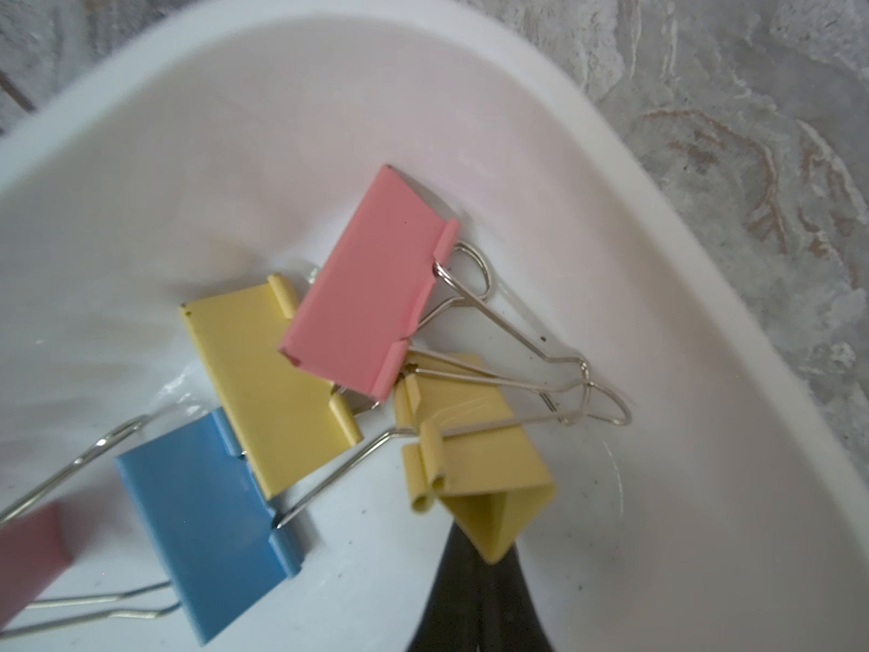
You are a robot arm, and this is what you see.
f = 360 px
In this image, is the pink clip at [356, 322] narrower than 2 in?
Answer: yep
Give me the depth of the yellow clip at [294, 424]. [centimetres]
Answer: 9 cm
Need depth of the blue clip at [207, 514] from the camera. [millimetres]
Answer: 98 mm
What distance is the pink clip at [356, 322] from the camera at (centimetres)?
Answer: 9 cm
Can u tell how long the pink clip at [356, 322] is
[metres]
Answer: 0.05 m
